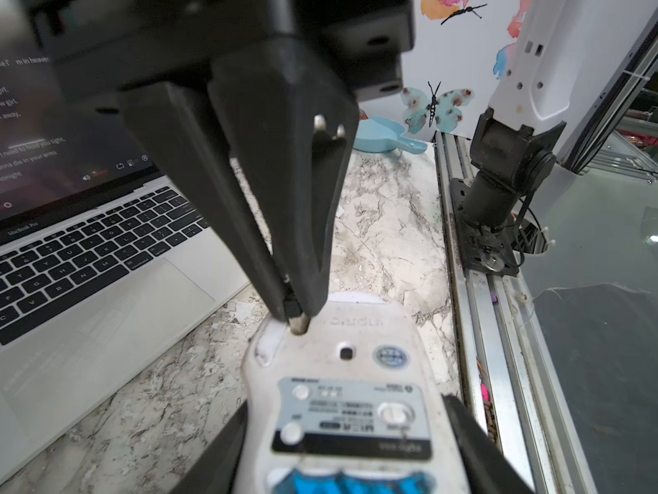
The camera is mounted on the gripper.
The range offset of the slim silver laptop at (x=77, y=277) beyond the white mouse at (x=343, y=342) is 19 cm.
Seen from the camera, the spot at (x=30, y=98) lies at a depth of 29 cm.
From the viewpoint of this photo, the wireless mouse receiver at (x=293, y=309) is 10 cm away.
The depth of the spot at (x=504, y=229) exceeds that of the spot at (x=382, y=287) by 6 cm.
